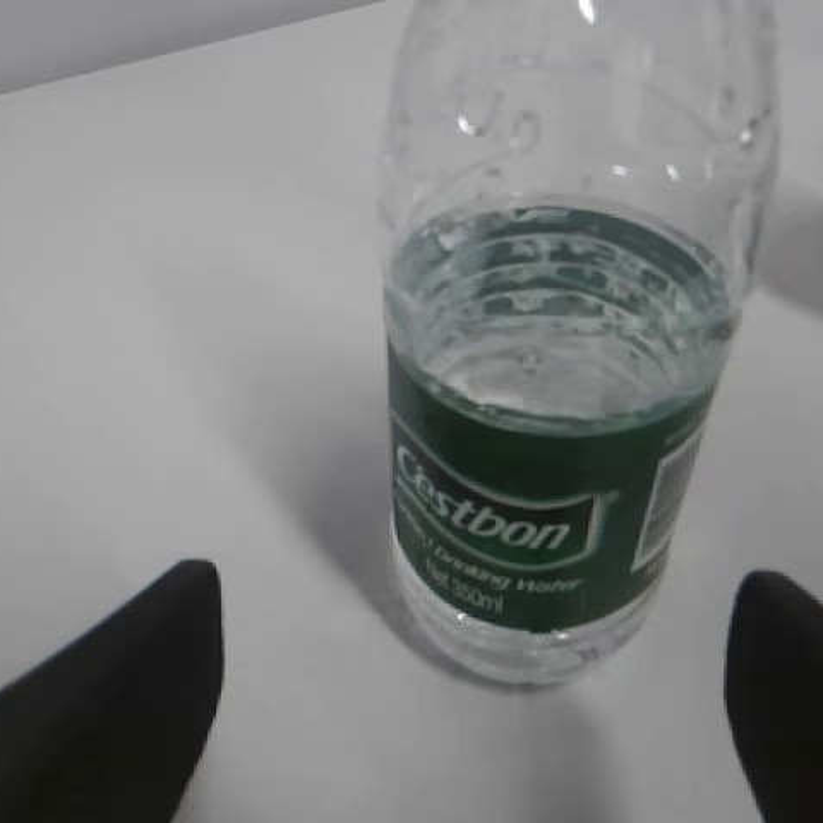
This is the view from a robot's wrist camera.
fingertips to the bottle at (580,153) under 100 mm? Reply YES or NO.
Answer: NO
